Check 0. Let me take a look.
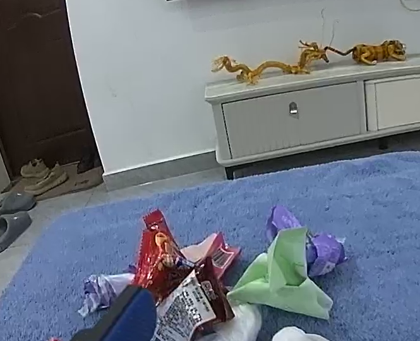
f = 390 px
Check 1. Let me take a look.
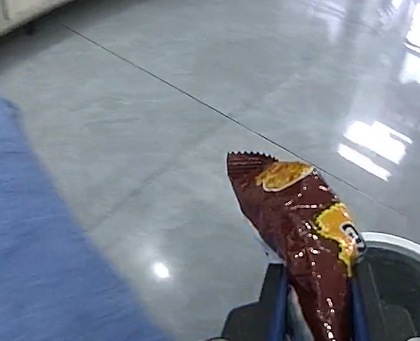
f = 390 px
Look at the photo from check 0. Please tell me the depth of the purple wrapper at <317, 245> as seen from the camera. 31.0 centimeters
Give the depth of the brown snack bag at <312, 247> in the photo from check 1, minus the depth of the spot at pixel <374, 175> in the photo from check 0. -35.3 centimeters
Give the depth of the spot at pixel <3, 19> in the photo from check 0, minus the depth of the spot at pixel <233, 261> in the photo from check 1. 143.1 centimeters
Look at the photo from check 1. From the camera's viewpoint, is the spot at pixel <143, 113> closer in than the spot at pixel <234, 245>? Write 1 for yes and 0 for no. 0
